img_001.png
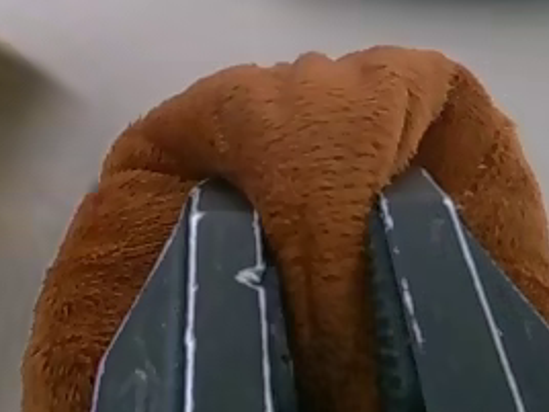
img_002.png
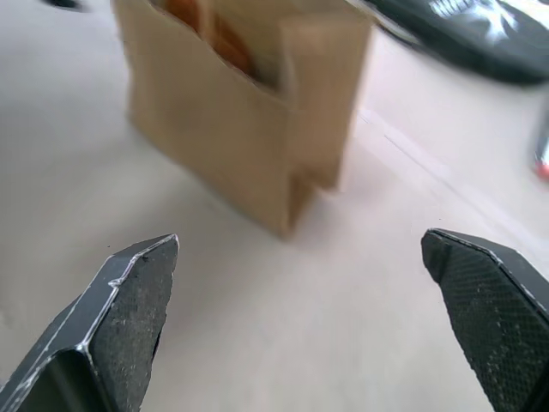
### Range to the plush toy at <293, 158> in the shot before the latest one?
About 82 millimeters from the camera.

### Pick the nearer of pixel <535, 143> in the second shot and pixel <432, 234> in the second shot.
I'd say pixel <432, 234> in the second shot.

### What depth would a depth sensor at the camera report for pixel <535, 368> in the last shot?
Somewhere near 60 millimeters.

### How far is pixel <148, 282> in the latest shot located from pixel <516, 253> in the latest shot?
Somewhere around 83 millimeters.

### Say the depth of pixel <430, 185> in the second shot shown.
That's 322 millimeters.

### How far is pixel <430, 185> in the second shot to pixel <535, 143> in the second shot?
I get 174 millimeters.

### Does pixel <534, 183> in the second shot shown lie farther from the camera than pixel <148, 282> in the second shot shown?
yes

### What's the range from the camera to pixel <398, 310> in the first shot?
Roughly 70 millimeters.

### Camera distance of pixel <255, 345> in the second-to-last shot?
Somewhere near 66 millimeters.

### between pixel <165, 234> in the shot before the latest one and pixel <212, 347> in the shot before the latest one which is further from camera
Probably pixel <165, 234> in the shot before the latest one.

